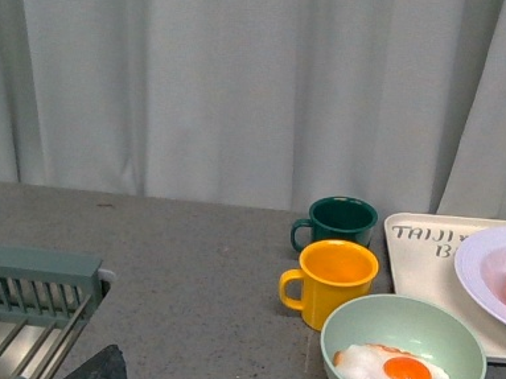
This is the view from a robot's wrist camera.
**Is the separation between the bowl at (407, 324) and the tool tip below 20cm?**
No

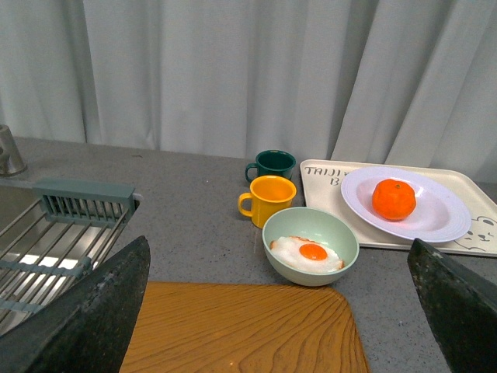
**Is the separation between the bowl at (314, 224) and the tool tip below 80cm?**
Yes

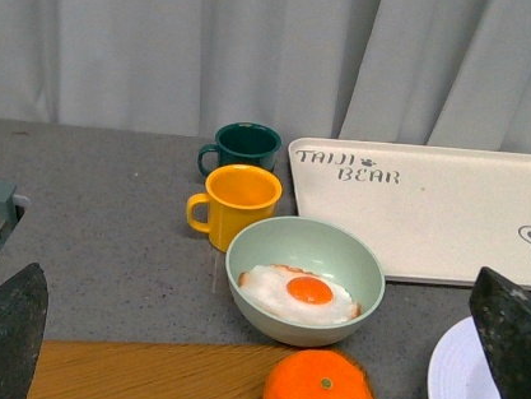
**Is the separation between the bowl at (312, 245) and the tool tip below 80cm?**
Yes

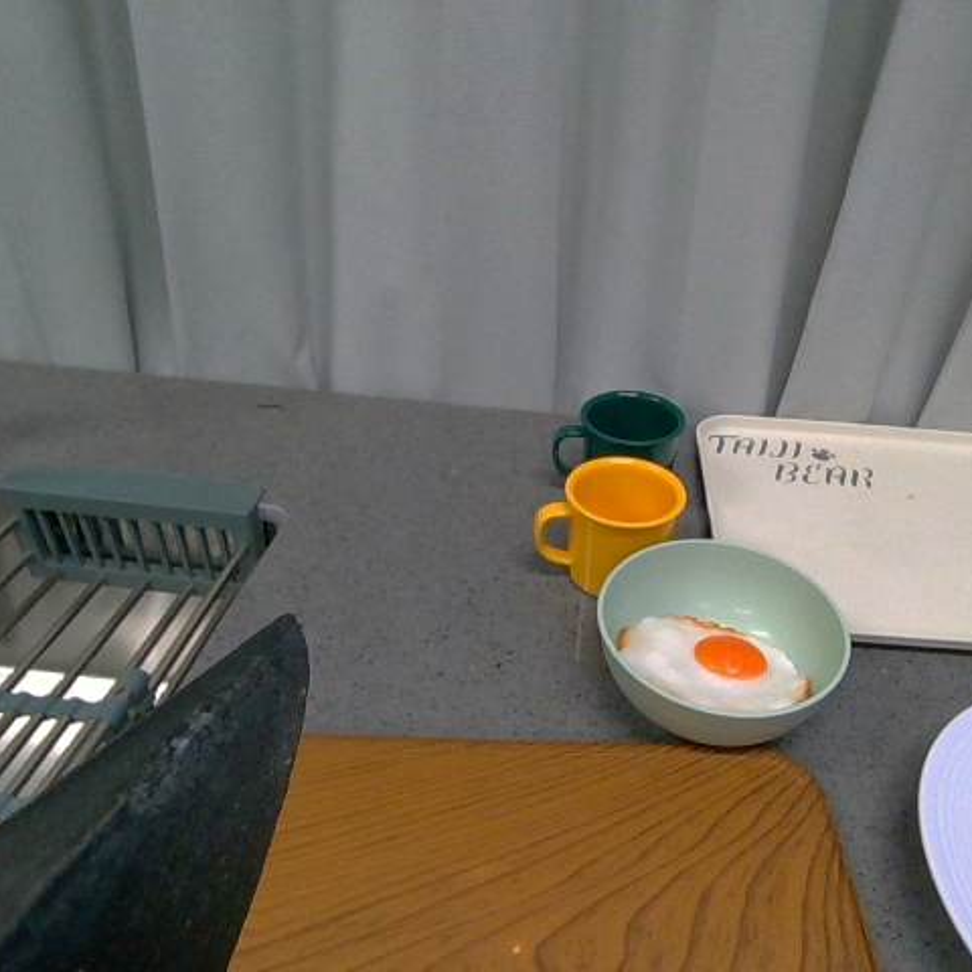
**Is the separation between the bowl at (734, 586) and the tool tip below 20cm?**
No

